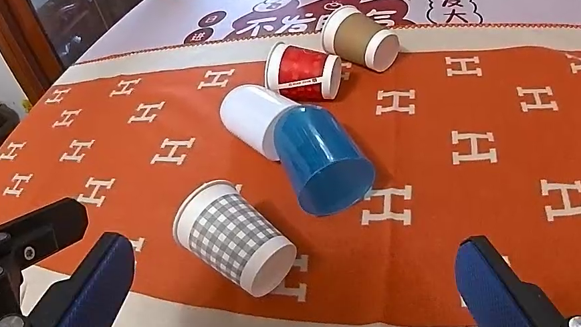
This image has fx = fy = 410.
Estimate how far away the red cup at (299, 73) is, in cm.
49.0
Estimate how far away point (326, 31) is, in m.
0.540
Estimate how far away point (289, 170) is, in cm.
38.3
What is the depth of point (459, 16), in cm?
60.7
